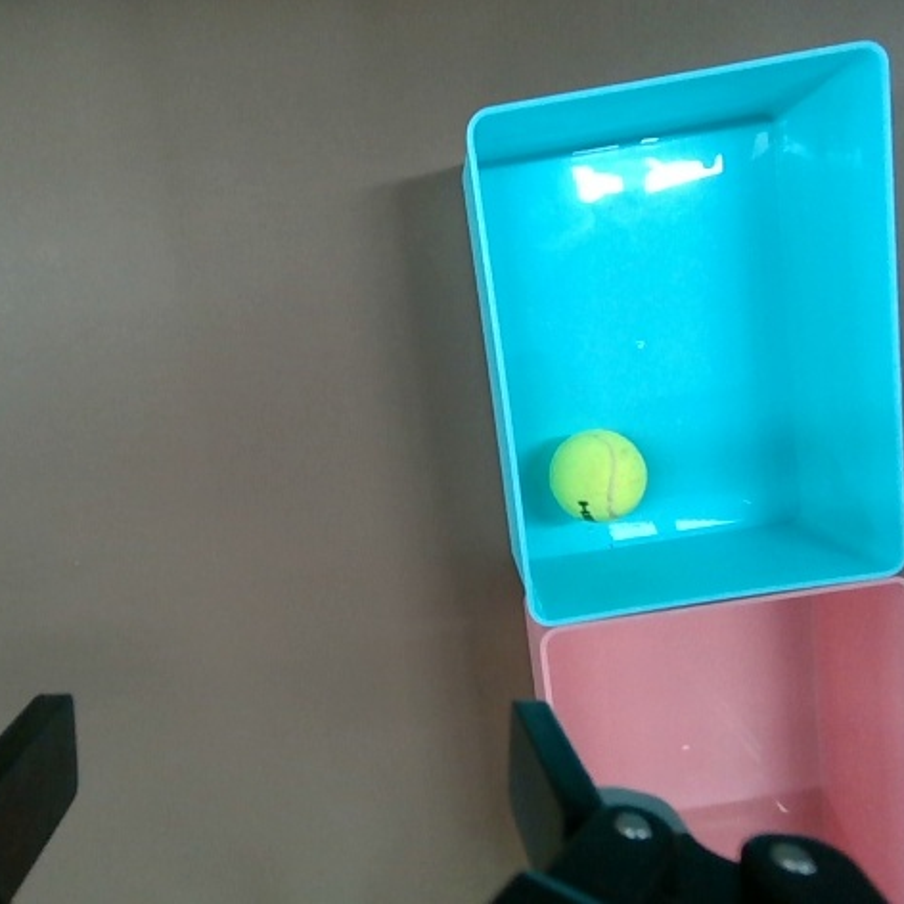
Scanning this image left to right, as in English, would you reach the yellow-green tennis ball before or after the centre? Answer: after
Shooting from very close at one fixed distance, which of the yellow-green tennis ball or the blue bin at pixel (684, 234) would need more photos stitched together to cover all of it? Answer: the blue bin
Suppose the yellow-green tennis ball gets the label 'smaller item' and the blue bin at pixel (684, 234) gets 'larger item'. Is that labeling mistaken? Answer: no
If the pink bin at pixel (767, 713) were slid sideways to the farther side edge of the photo, which edge would it reach, left or right? Answer: left
